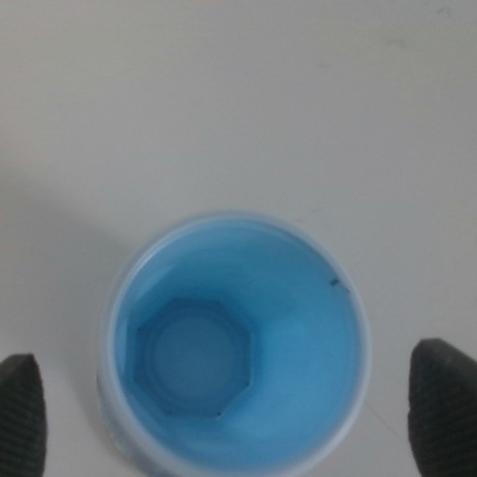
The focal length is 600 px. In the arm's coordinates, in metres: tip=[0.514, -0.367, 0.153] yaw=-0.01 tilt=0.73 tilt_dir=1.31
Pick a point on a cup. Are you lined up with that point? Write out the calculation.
Cup: pixel (235, 347)
Where the gripper would land if it went straight down: (170, 413)
Offset right in the picture ≈ 0.026 m
Offset up in the picture ≈ 0.024 m
Picture right, in the arm's axes = (cos(yaw), sin(yaw)) = (cos(-0.01), sin(-0.01)) = (1.000, -0.010)
Picture up, in the arm's axes = (-sin(yaw), cos(yaw)) = (0.010, 1.000)
Move = offset right · picture right + offset up · picture up = 0.026 · (1.000, -0.010) + 0.024 · (0.010, 1.000) = (0.026, 0.024) m
New position = tip + move = (0.514, -0.367) + (0.026, 0.024) = (0.540, -0.343) m
Distance to move = √(0.026² + 0.024²) = 0.035 m
Lined up (within 0.02 m)? 0.035 ≥ 0.02, so no
